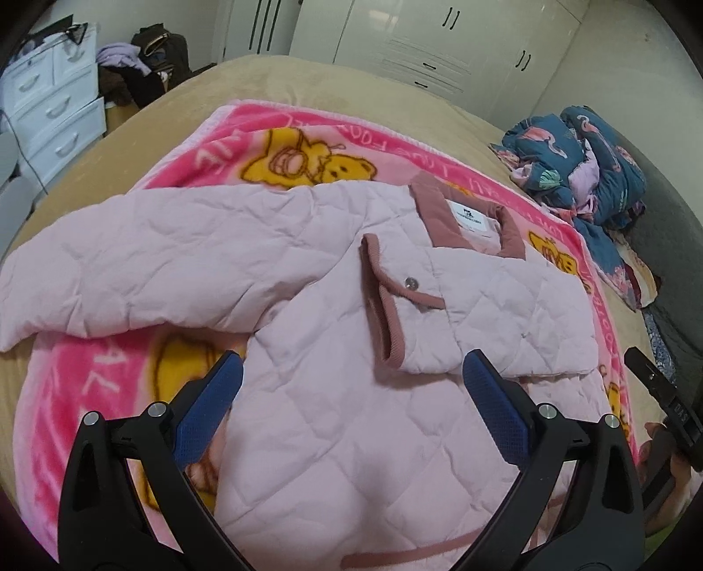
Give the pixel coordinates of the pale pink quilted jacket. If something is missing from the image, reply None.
(334, 417)
